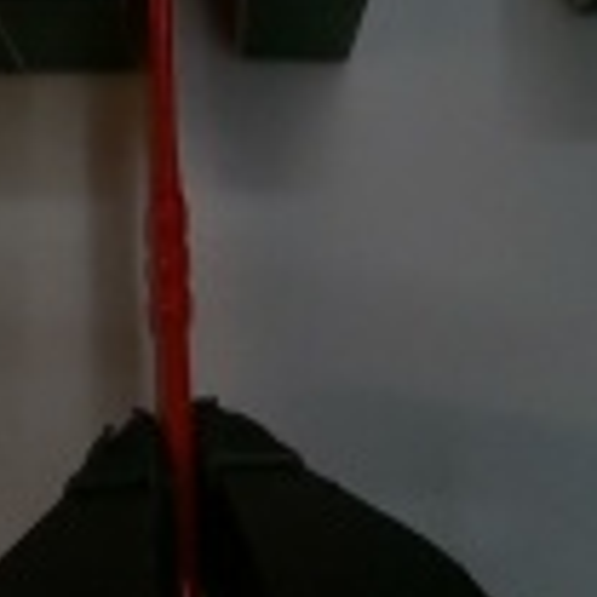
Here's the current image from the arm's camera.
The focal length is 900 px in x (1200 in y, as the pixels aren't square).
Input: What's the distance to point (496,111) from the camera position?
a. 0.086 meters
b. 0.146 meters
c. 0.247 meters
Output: b.
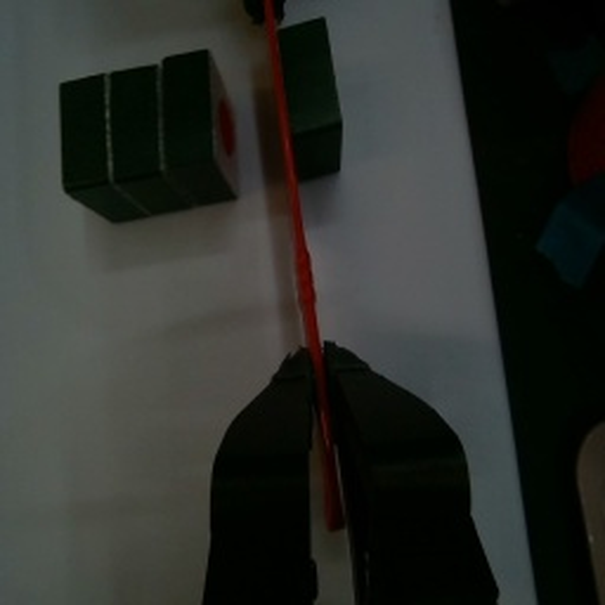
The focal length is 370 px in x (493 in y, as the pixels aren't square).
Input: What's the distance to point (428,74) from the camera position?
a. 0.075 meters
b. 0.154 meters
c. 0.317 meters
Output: b.
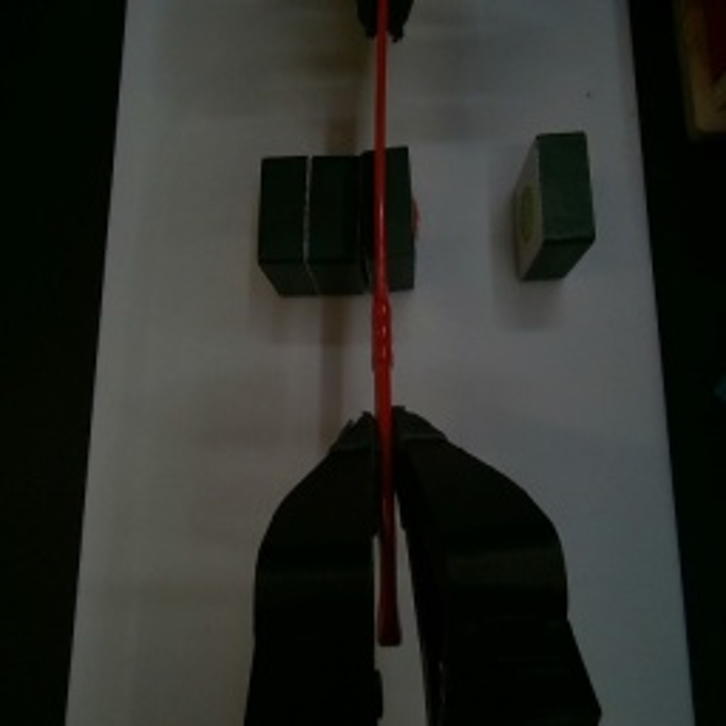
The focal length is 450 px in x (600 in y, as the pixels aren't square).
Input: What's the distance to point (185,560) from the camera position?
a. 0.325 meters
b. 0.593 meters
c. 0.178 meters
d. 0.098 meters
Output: c.
